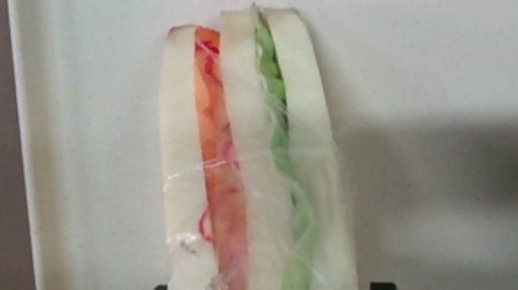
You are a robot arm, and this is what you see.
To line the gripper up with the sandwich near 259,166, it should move 0.001 m to the left and 0.039 m up.
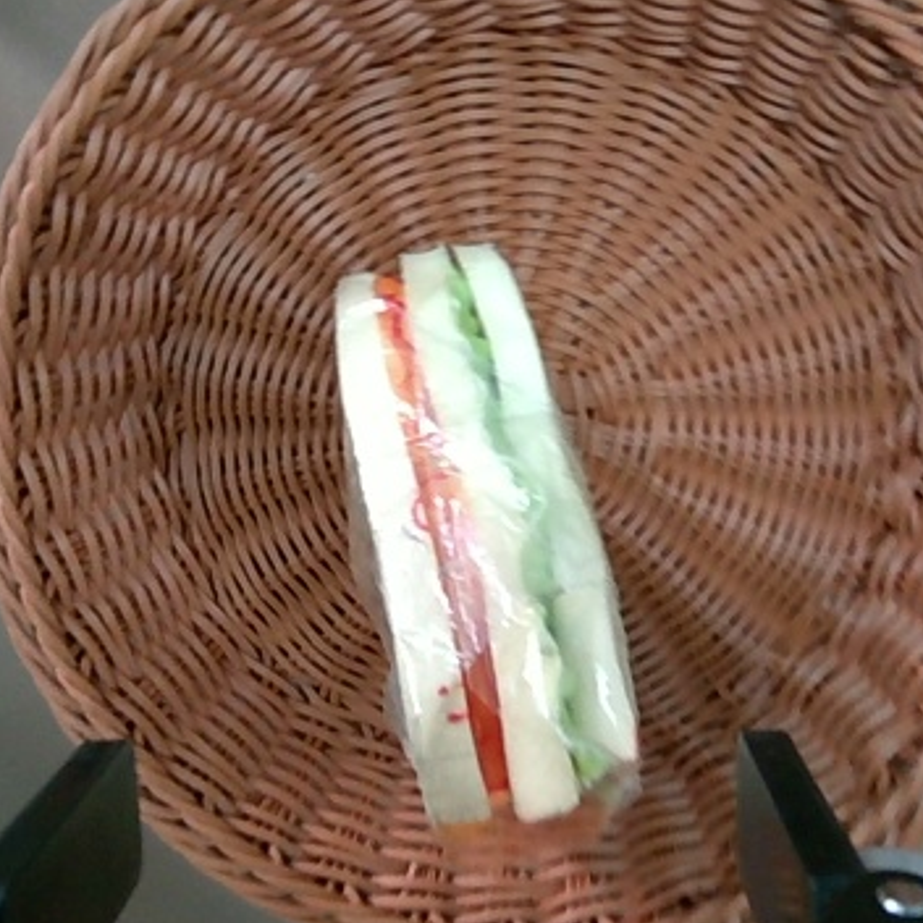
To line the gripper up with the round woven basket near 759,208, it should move 0.084 m to the right and 0.078 m up.
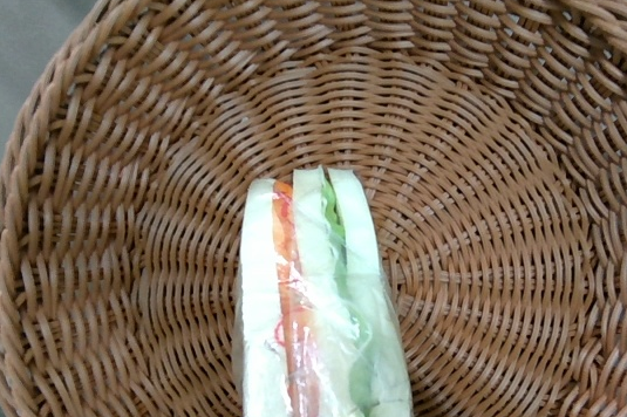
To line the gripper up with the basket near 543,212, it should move 0.097 m to the right and 0.068 m up.
